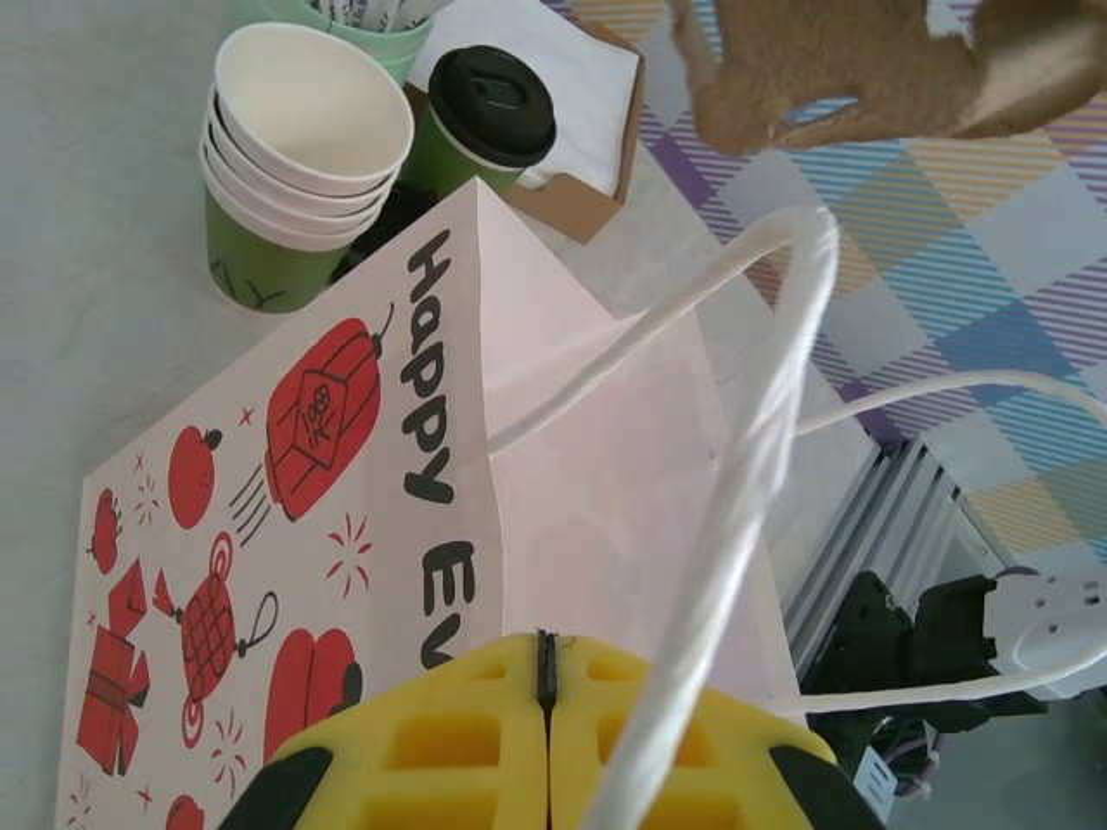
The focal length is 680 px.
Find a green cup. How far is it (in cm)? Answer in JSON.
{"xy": [486, 125], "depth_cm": 41.2}
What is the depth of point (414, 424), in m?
0.160
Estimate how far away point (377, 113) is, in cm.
33.7
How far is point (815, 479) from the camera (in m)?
0.636
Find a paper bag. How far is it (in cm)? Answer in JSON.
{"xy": [317, 531], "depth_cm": 17.6}
